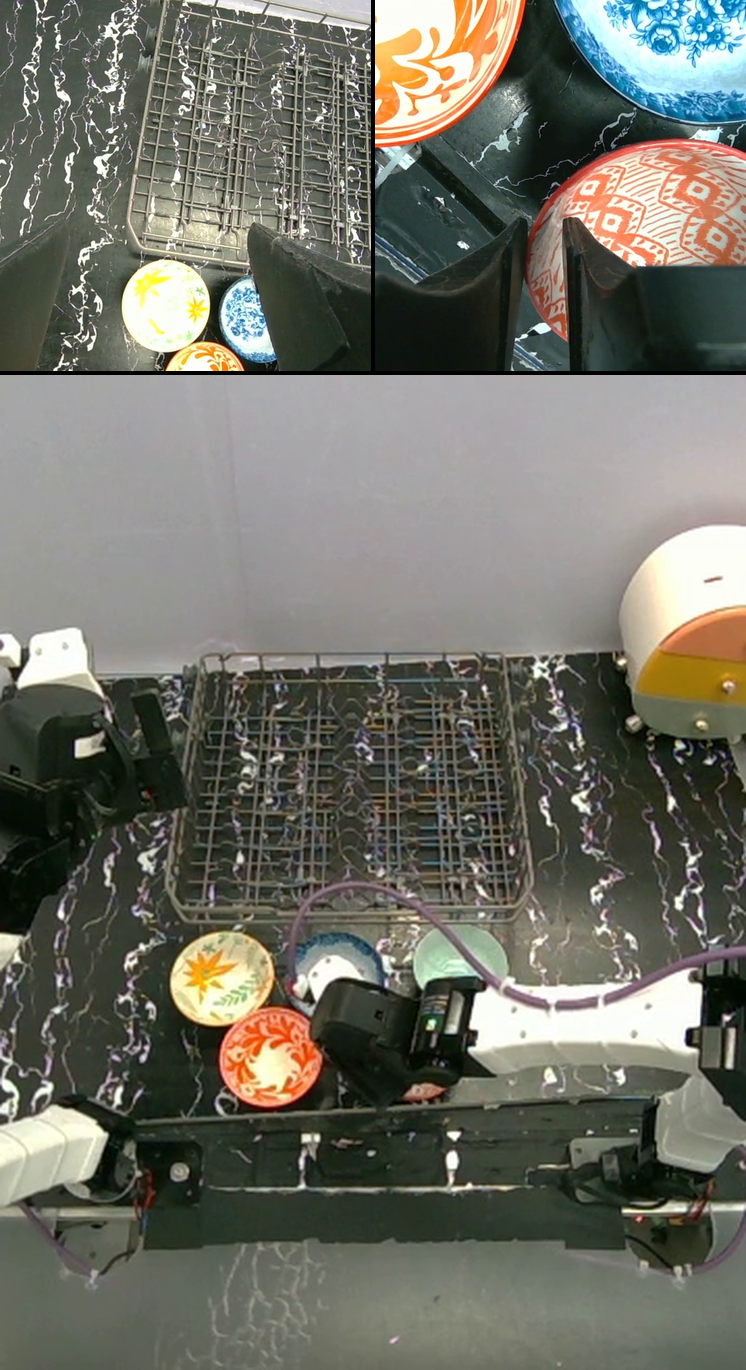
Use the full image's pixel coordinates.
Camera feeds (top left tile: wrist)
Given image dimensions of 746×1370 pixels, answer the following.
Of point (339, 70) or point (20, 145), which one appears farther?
point (339, 70)

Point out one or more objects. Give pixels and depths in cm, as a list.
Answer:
- dish rack (259, 139): 55.4 cm

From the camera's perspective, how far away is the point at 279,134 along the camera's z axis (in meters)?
0.562

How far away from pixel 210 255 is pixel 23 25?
0.523 meters

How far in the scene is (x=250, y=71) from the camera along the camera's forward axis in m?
0.582

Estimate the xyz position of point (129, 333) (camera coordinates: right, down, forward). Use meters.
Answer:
(-0.084, 0.223, 0.446)

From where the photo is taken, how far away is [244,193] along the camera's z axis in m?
0.518

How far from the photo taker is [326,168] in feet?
1.858

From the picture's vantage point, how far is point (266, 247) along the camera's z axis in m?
0.123

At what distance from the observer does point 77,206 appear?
47.1cm

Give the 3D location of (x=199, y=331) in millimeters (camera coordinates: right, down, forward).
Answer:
(19, 199, 413)

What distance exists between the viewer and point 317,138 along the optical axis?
575 mm

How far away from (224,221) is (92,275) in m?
0.225

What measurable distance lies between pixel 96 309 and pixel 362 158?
53.5 cm

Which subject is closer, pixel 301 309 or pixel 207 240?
pixel 301 309

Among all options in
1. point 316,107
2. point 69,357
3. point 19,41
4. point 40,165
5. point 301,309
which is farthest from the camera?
point 316,107

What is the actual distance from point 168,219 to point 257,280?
365 millimetres

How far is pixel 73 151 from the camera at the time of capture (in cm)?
48.9
